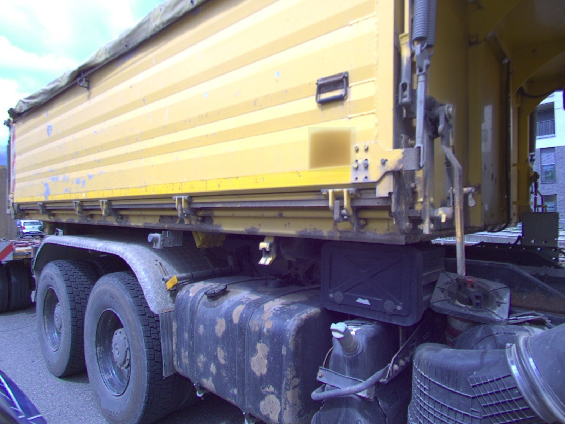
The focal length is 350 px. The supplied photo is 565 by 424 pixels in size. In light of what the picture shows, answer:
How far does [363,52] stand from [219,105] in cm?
68

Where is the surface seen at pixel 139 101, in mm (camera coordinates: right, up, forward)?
(-757, 566, 1862)

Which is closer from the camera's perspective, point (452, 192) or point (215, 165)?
point (452, 192)

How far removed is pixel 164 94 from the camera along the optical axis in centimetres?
158

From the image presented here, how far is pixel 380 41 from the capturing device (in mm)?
1081

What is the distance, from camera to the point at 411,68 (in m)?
1.05

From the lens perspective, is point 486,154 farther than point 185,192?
No

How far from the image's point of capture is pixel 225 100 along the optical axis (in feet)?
5.17

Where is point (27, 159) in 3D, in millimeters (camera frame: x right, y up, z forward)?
(-2610, 521, 3621)

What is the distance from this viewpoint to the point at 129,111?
1927 millimetres

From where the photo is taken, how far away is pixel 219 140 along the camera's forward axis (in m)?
1.91

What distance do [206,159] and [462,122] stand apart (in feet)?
4.15

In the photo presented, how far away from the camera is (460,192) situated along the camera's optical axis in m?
1.01

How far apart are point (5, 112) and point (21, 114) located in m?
0.33

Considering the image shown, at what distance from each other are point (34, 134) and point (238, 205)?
296 centimetres

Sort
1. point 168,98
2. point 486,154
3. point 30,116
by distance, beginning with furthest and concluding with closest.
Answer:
1. point 30,116
2. point 168,98
3. point 486,154

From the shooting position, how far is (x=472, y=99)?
1.22m

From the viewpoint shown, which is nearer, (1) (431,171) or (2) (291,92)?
(1) (431,171)

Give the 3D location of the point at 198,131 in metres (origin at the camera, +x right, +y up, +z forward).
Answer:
(-0.46, 0.42, 1.90)

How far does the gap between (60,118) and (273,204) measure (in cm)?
236

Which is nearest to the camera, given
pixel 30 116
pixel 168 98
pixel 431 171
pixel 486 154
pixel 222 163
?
pixel 431 171

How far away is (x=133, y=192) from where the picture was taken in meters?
2.39

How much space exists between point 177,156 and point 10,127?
3354 mm
